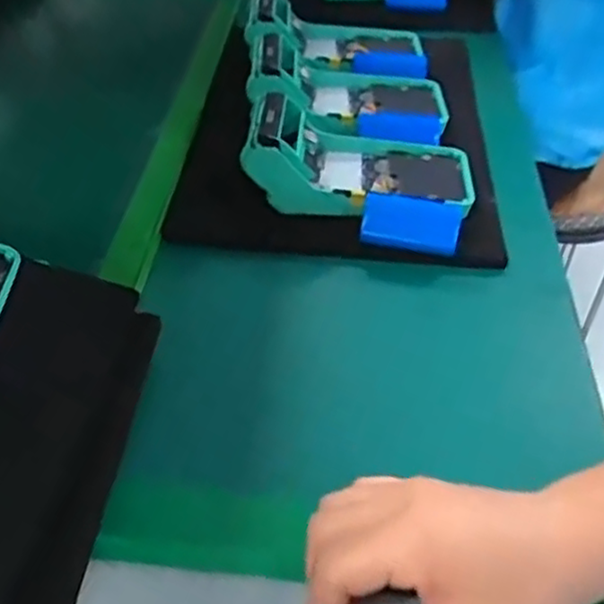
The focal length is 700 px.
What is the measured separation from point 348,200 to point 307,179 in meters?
0.033

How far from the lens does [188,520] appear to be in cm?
37.0

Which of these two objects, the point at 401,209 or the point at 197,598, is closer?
the point at 197,598

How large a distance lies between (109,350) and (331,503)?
0.155 metres

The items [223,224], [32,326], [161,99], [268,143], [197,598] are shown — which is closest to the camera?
[197,598]

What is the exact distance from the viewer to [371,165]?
54.9cm

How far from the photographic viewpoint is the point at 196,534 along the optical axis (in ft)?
1.190

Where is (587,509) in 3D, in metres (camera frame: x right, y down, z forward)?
(0.120, 0.087, 0.306)

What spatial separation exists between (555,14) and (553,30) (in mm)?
20

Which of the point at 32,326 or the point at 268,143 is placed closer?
the point at 32,326

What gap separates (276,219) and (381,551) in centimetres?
28.5

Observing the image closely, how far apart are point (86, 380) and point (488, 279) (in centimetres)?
27.3

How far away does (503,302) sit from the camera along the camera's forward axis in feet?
1.588

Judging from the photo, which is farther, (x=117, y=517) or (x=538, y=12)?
(x=538, y=12)

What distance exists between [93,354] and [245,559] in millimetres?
138

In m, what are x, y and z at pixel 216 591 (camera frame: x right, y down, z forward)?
(-0.040, 0.134, 0.337)

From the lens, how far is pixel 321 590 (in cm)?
30.2

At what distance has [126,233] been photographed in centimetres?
48.9

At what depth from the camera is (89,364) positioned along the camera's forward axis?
39.6cm

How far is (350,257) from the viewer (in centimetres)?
50.4

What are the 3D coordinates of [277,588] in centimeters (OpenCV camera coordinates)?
(-1.1, 13.3, 33.9)

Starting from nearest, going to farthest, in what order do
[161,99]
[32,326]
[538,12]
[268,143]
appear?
[32,326] < [268,143] < [161,99] < [538,12]

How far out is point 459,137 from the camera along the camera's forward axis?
0.585 metres
